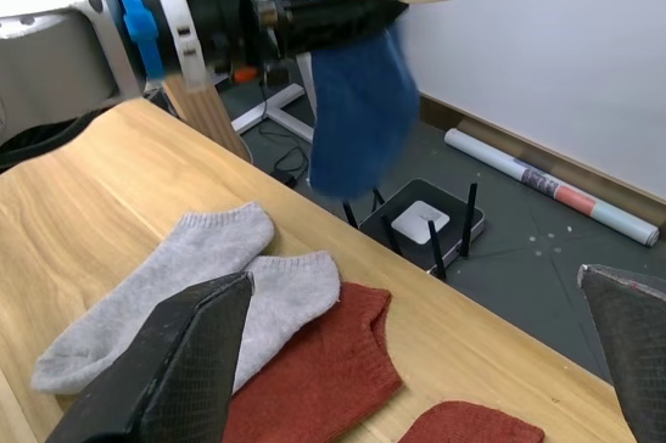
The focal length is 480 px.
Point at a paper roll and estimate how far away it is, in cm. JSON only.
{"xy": [547, 184], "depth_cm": 119.5}
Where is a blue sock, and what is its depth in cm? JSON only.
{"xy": [357, 88], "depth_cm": 27.4}
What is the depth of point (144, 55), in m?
0.22
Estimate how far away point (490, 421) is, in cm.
25.5
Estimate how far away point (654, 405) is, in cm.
7.8
